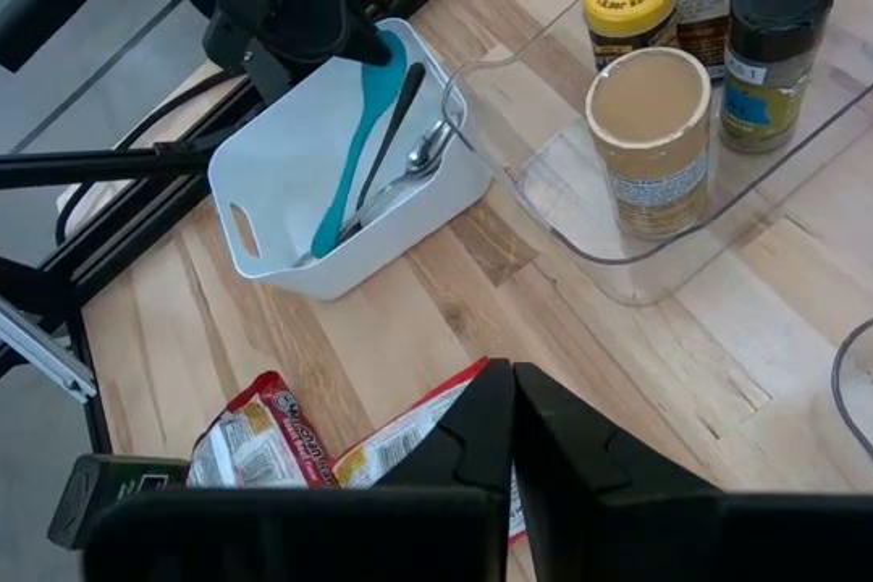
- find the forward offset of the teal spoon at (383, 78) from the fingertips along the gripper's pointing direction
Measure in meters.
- 0.362 meters
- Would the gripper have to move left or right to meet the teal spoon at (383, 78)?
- Left
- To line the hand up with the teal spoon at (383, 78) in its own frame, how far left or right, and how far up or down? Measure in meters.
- Left: 0.076 meters; up: 0.070 meters
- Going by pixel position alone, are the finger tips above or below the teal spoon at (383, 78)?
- Below
